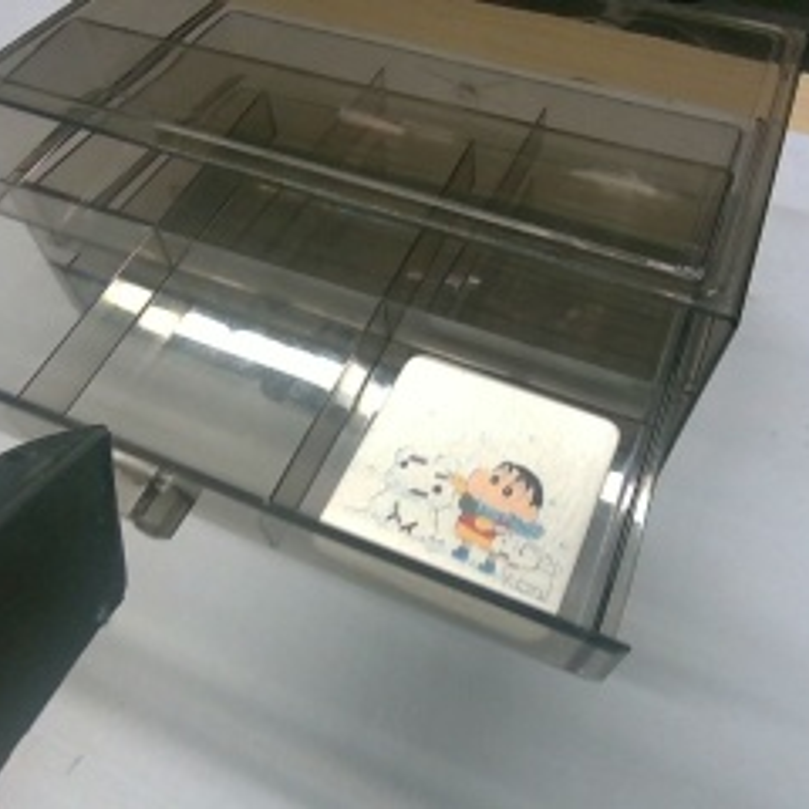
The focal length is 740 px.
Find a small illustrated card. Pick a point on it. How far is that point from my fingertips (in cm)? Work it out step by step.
Where the fingertips would meet: at (464, 446), depth ≈ 11.2 cm
Small illustrated card: at (470, 487), depth ≈ 17.0 cm
Ahead = object depth - fingertip depth = 17.0 - 11.2 = 5.8 cm
Right of the fingertips ≈ 0.6 cm
Down from the fingertips ≈ 1.3 cm
Total distance = sqrt(ahead^2 + right^2 + down^2) = sqrt(5.8^2 + 0.6^2 + 1.3^2) = 6.0 cm
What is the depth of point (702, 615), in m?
0.229
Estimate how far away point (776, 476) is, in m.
0.256
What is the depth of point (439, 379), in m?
0.185
